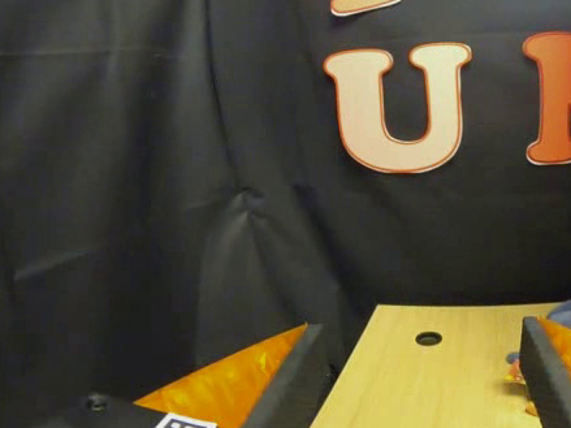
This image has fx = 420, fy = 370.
Between the spot at pixel (70, 65) and the spot at pixel (366, 98), the more distant from the lens is the spot at pixel (366, 98).
The spot at pixel (125, 119) and the spot at pixel (414, 284) are seventy-seven centimetres apart.
Relative to the camera, the spot at pixel (216, 187) sits at a depth of ninety-eight centimetres.
